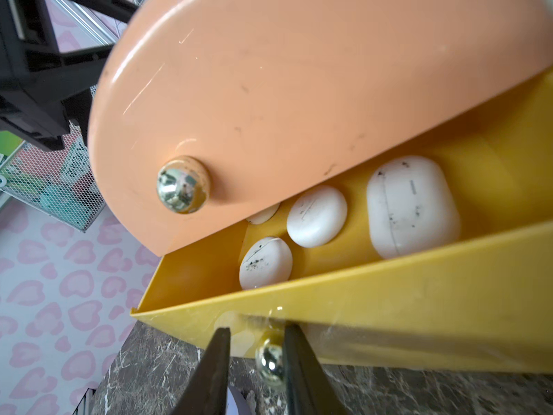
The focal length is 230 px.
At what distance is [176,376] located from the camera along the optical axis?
0.361m

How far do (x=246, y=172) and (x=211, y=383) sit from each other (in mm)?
68

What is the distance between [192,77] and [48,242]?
697 millimetres

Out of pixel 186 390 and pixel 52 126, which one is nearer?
pixel 186 390

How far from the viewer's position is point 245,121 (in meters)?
0.077

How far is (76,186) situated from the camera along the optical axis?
464 millimetres

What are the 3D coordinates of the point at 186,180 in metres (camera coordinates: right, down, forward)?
(-0.036, -0.010, 0.089)

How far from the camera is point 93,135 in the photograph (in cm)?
9.6

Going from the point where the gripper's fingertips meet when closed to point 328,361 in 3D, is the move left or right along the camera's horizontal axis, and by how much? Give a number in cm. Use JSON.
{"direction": "right", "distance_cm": 3.5}

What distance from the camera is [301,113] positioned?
7.2 cm

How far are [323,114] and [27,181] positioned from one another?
62.3cm

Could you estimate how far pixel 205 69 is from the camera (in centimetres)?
6.8

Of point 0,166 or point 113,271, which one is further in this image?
point 113,271

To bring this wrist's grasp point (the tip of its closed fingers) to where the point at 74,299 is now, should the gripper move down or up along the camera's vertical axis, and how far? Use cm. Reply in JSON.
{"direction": "down", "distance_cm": 16.8}

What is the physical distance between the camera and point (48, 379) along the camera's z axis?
0.509m

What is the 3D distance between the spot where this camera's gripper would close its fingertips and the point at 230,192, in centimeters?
5.9

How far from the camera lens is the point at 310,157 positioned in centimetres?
8.2

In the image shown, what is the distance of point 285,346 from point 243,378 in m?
0.248

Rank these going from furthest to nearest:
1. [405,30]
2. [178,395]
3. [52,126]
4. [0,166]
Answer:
[0,166]
[178,395]
[52,126]
[405,30]

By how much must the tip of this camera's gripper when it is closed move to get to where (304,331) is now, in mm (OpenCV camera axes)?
(20, -4, 1)

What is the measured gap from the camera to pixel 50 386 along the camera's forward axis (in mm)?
511

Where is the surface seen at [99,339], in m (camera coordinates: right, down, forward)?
(-0.474, 0.330, 0.573)

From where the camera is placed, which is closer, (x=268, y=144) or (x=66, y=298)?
(x=268, y=144)

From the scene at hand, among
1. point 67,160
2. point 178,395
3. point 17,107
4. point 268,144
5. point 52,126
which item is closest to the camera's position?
point 268,144

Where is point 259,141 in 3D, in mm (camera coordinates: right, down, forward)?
(-7, -22, 82)

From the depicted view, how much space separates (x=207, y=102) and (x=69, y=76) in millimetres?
93

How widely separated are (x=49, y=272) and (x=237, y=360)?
547 millimetres
